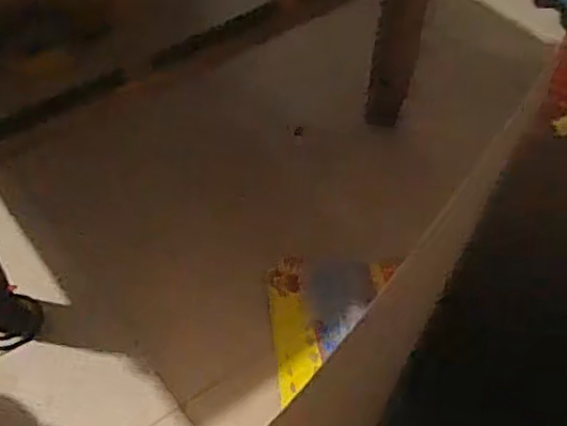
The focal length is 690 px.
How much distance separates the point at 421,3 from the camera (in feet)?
3.293

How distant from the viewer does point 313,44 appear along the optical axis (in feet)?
3.577

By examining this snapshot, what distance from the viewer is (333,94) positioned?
113.0cm

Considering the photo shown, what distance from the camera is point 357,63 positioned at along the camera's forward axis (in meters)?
1.100

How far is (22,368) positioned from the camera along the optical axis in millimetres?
924

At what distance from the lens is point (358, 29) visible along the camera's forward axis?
1.067 meters

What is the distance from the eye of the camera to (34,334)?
929 mm

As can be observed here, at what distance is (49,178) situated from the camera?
0.957 meters
